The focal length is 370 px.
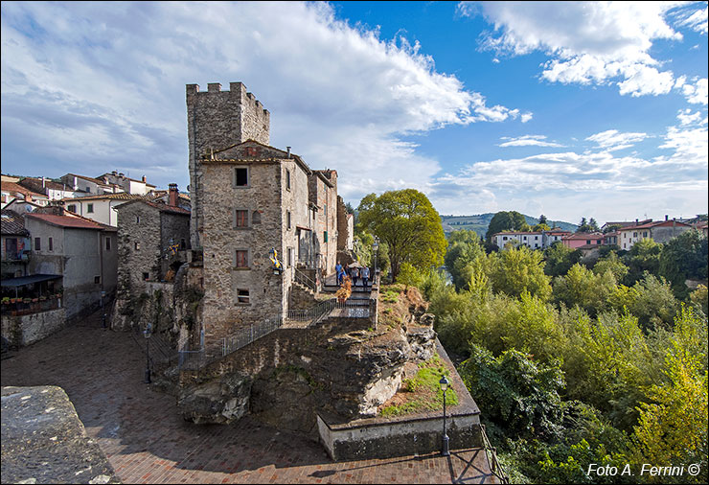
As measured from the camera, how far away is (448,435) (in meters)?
17.3

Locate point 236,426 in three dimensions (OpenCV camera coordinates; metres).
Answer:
(-6.15, 9.53, 19.14)

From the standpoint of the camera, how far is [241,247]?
68.9ft

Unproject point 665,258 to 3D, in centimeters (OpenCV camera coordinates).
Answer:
(3901, 198, 4625)

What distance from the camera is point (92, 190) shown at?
164 feet

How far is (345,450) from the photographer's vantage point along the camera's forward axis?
16.8 metres

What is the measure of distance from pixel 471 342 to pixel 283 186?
61.9 ft

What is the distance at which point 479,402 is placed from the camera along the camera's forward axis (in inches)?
824

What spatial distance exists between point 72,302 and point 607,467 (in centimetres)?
2015

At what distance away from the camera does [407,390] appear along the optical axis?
19703 millimetres

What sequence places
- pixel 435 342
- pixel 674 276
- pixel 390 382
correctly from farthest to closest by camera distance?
1. pixel 674 276
2. pixel 435 342
3. pixel 390 382

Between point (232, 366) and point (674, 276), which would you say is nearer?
point (232, 366)

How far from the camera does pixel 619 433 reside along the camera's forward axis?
56.0 feet

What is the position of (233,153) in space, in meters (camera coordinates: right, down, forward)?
(-7.73, -5.65, 23.50)

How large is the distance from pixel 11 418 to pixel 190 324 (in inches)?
533

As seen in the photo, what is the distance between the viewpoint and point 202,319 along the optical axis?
21641mm

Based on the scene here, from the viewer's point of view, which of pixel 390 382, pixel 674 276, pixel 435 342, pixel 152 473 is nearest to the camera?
pixel 152 473

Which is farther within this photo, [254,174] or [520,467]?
[254,174]

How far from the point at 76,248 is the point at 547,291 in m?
45.7

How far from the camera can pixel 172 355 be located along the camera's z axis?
81.4 ft

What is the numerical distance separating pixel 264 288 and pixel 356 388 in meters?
7.54

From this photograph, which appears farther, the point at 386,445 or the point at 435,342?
the point at 435,342

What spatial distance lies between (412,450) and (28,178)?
184 ft
